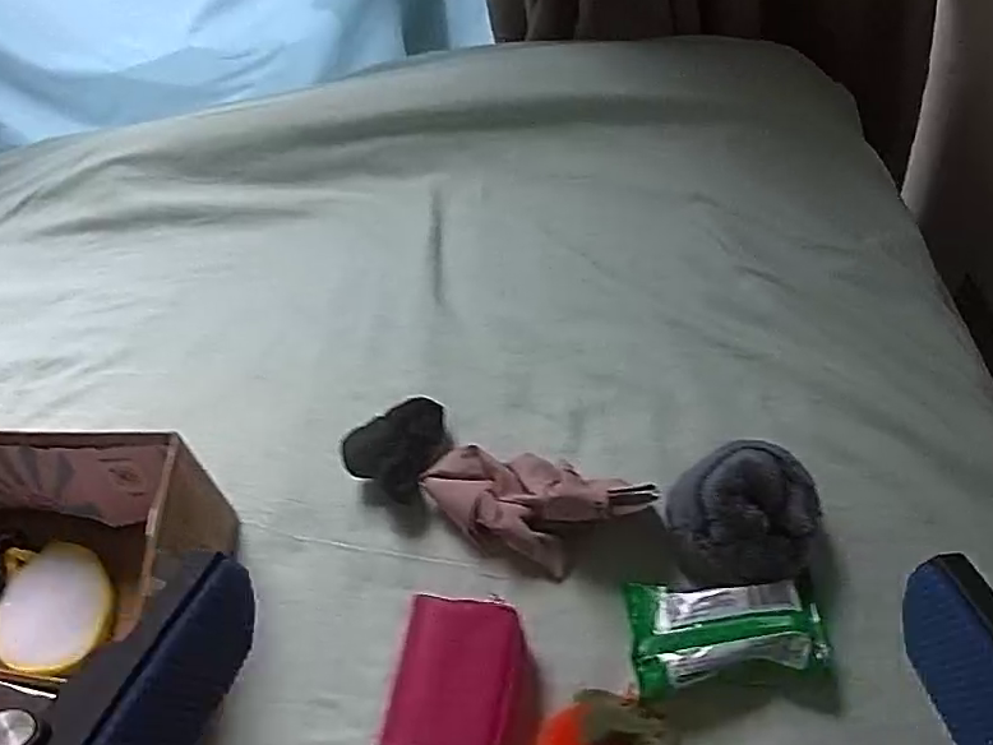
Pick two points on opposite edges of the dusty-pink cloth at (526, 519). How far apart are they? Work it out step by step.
True span: about 6.1 cm
Edges: (517, 553), (545, 459)
Span in the image = sqrt((545 - 517)^2 + (553 - 459)^2) = 98 px
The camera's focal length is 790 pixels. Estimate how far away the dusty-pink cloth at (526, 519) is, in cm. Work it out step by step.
Distance = focal length * true span / span in the image = 790 * 6.1 / 98 = 49.2 cm
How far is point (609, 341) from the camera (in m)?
0.573
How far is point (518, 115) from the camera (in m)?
0.739
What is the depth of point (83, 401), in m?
0.557
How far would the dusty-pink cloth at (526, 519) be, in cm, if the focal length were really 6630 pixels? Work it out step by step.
Distance = focal length * true span / span in the image = 6630 * 6.1 / 98 = 412.7 cm
